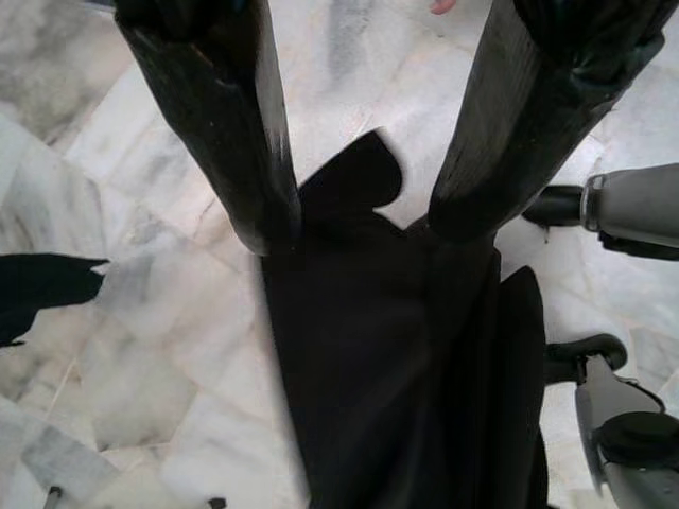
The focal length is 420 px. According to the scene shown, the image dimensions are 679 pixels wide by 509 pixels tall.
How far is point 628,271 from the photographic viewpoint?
27.91 inches

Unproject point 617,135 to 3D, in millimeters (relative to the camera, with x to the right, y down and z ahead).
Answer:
(463, -214, 699)

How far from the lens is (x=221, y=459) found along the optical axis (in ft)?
3.085

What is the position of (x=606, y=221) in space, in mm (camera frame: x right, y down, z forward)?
(278, -44, 439)

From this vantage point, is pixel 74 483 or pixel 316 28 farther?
pixel 74 483

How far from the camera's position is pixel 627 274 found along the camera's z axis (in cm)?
71.0

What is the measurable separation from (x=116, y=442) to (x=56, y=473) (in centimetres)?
20.2

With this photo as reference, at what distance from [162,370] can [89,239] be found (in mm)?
338

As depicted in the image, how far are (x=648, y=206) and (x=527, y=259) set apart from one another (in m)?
0.367

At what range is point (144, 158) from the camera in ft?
2.937

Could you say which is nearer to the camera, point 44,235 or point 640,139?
point 640,139

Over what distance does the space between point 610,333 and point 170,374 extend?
87.9cm

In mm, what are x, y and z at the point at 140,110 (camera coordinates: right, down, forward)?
(-418, -321, 887)

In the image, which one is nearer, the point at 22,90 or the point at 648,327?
the point at 648,327

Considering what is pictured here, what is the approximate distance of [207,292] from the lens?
89.9cm

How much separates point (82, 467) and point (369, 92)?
3.561 feet

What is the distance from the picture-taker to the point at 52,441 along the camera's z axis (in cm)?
103.5

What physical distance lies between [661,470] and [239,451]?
78.4 centimetres

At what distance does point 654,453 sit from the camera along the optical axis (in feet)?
1.268

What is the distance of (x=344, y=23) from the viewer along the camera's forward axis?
77.8cm

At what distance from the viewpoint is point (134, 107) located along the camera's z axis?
2.917 feet
